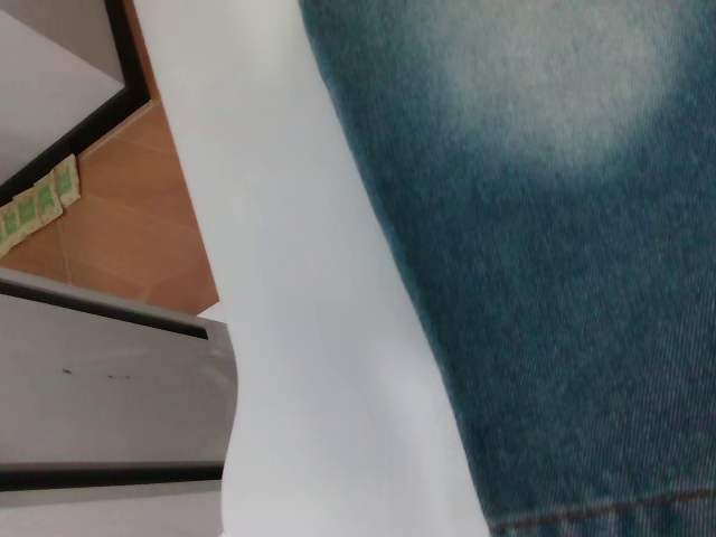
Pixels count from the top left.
Operator: I'd like the distance from the camera to the white tabletop at <314, 337>.
Robot: 25.9 centimeters
Operator: Does this frame include the stitched hem? Yes or no?
Robot: yes
Operator: What distance separates the spot at <595, 176> from the spot at <690, 360>?
Robot: 6.6 centimeters
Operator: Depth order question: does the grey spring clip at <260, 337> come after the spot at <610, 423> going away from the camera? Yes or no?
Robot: not visible
